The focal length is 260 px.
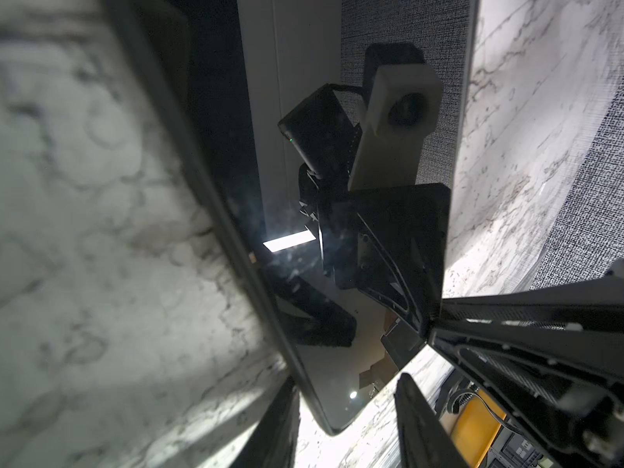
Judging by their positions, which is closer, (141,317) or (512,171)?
(141,317)

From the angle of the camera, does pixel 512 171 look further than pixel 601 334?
Yes

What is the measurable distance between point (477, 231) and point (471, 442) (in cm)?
56.1

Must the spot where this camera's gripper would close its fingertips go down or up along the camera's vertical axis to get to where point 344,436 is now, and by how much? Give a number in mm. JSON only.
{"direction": "down", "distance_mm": 59}

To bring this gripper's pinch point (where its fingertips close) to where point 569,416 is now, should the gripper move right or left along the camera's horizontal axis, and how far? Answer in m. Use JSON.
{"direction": "right", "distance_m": 0.094}

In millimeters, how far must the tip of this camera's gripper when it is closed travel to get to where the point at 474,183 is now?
115

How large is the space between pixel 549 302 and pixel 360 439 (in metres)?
0.143

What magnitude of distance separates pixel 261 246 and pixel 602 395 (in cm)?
12.6

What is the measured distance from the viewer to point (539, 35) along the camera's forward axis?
0.113m

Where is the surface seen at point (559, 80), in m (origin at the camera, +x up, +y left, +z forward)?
(0.094, -0.161, 0.153)

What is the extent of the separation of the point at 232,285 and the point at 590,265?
0.663 m

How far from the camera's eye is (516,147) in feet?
0.491

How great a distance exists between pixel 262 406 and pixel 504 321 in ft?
0.354

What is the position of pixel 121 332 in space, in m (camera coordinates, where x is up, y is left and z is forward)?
(-0.018, 0.036, 0.055)

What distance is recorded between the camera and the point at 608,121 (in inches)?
14.53

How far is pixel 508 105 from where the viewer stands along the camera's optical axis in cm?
12.1

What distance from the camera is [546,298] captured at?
0.101 m

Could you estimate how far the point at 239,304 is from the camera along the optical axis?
0.069 meters

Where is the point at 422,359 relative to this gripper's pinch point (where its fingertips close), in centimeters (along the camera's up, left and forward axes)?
(-3.9, -7.5, 10.1)

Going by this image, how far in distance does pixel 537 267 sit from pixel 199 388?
625mm

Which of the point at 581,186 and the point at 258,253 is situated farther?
the point at 581,186

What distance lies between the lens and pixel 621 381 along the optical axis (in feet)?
0.224

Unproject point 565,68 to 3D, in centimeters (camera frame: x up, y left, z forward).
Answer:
(10.1, -16.5, 15.2)

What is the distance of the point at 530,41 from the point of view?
11.1 cm

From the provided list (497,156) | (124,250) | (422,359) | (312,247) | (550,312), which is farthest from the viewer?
(422,359)

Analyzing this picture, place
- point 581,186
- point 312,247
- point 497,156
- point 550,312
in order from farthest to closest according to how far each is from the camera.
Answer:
point 581,186, point 497,156, point 550,312, point 312,247

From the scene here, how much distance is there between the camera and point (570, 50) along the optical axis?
14.5cm
